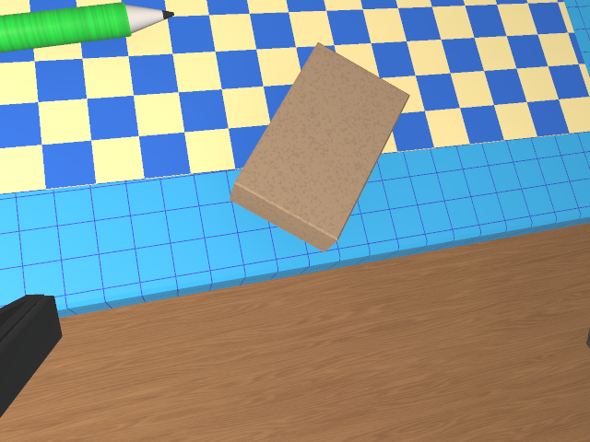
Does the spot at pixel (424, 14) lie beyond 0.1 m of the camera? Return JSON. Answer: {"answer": true}
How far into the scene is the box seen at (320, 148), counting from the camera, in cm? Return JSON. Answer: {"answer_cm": 26.1}
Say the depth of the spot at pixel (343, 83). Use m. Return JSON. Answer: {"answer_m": 0.273}
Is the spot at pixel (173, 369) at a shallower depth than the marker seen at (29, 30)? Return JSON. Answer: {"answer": false}
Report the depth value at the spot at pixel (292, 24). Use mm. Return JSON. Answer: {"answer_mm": 307}
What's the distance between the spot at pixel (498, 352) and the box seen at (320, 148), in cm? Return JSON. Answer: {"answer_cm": 85.4}
